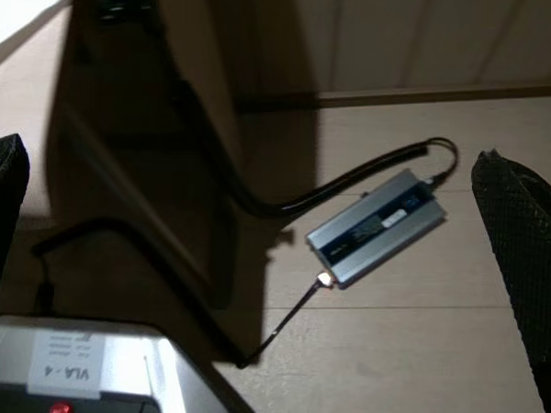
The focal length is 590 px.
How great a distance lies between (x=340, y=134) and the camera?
1.15 meters

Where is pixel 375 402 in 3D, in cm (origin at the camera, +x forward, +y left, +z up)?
(99.9, -15.8, -31.7)

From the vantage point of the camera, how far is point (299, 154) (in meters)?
1.15

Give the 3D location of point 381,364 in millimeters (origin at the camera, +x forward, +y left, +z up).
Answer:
(1013, -170, -260)

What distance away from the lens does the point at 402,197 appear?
1.05 meters

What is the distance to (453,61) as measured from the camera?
951mm

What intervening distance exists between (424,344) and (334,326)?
5.76 inches

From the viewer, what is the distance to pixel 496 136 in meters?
1.12

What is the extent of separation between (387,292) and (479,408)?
8.77 inches

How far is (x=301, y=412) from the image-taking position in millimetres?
1009

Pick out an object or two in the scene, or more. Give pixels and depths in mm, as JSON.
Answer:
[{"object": "grey power adapter", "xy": [376, 225], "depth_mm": 1049}]

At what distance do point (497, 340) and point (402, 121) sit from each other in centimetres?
41.5

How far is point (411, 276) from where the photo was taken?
1.04 metres

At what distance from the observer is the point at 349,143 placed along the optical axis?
1144 millimetres

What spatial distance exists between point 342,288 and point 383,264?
8.2 centimetres
